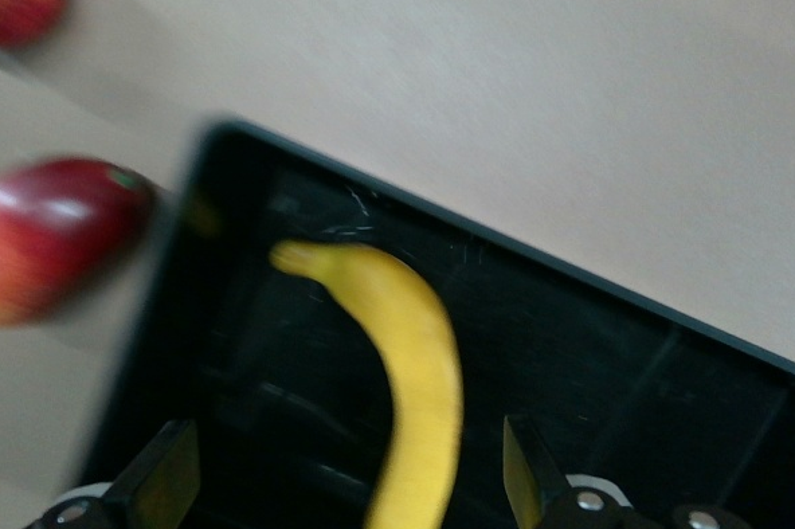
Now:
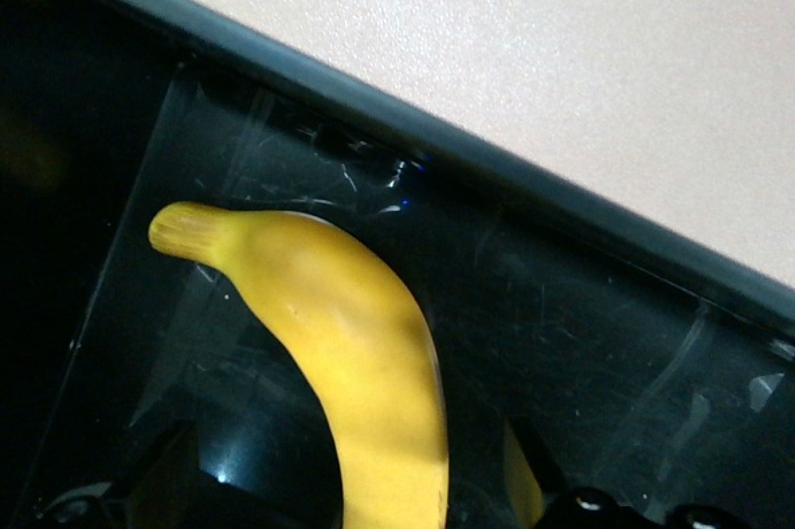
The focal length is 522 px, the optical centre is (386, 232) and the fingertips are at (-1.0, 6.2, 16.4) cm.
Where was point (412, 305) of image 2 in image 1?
[440, 303]
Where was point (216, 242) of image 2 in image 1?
[316, 264]
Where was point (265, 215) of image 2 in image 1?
[343, 247]
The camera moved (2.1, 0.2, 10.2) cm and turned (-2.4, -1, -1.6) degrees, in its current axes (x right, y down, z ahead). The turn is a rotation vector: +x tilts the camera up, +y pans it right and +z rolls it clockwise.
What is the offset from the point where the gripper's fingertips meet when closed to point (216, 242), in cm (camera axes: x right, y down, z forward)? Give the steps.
Same point in image 1: (316, 264)
Lens distortion: small
With the camera's turn undone = (316, 264) rotated by (2.4, 1, 1.6) degrees = (325, 240)
Disparity in x = 325 - 216 = 109 px
Pixels from centre = 325 - 386 = -61 px
Depth = (focal length * move right - pixels from centre * move ahead) / disparity = (522 * 2.1 - (-61) * 10.2) / 109 = (1096.2 - (-622.2)) / 109 = 1718.4 / 109 = 15.8 cm
Right of the camera = (x - centre x) * depth / focal length = (216 - 386) * 15.8 / 522 = -5.1 cm
Down from the camera = (y - centre y) * depth / focal length = (242 - 232) * 15.8 / 522 = 0.3 cm
Offset = (right, down, depth) - fingertips = (-5.1, 0.3, 15.8) - (-1.0, 6.2, 16.4) = (-4.1, -5.9, -0.6) cm
Would the fingertips close on that exact spot? no
